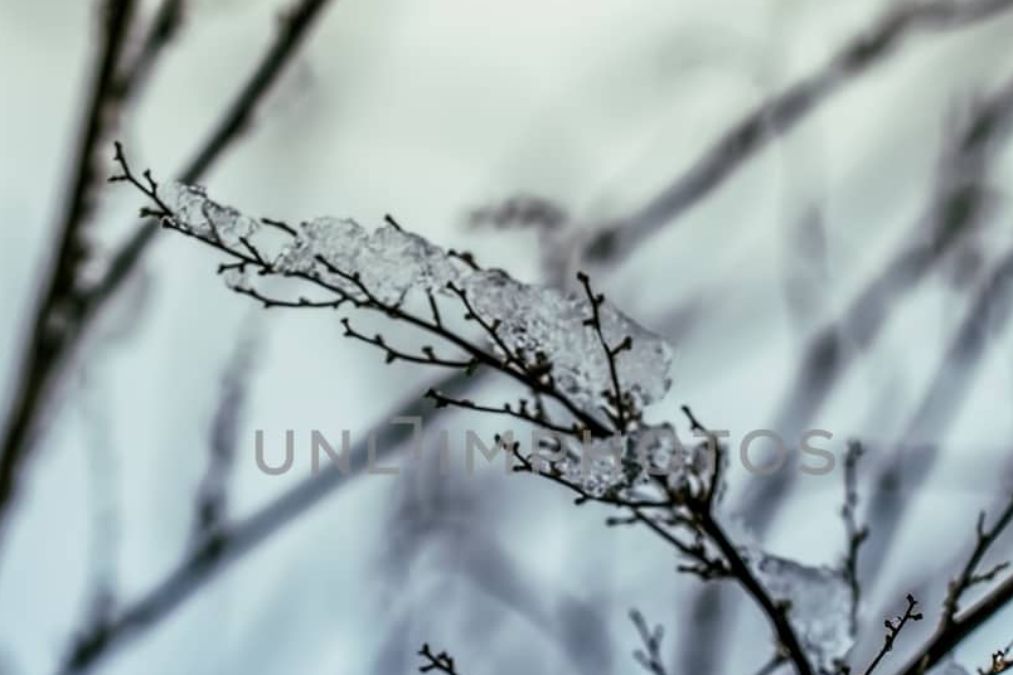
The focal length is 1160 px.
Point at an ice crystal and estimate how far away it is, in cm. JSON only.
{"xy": [463, 289], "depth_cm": 11.2}
